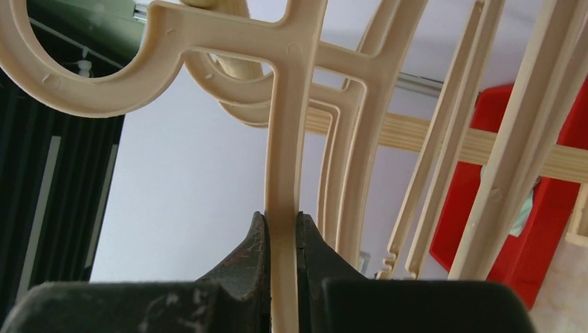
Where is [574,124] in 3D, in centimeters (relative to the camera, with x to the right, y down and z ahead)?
(45.0, -6.7, 50.3)

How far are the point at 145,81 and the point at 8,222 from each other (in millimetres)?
2455

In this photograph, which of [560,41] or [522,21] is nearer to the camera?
[560,41]

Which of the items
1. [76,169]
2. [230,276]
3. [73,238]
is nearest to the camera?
[230,276]

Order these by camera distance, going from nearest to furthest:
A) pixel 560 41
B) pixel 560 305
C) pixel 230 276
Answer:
pixel 230 276 < pixel 560 41 < pixel 560 305

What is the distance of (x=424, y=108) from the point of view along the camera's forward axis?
0.819 m

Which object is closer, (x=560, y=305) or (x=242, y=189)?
(x=560, y=305)

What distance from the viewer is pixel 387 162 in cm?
83.2

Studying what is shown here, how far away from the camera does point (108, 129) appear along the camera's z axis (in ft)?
8.771

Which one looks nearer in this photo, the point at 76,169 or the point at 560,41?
the point at 560,41

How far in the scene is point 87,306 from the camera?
0.032m

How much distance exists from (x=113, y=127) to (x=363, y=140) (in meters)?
2.990

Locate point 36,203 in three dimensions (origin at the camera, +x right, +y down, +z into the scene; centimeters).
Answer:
(-167.9, 24.0, 209.1)

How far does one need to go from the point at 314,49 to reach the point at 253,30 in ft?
0.077

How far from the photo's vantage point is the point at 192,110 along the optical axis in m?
0.807

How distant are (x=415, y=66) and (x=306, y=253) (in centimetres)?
74.3

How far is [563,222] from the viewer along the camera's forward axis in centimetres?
54.0

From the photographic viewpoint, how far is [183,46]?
0.406ft

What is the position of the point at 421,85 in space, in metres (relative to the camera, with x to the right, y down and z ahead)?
(0.319, -0.202, 0.802)

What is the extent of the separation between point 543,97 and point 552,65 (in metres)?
0.012

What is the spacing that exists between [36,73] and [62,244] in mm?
2911

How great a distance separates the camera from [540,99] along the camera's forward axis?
131mm

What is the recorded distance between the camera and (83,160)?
8.025 ft
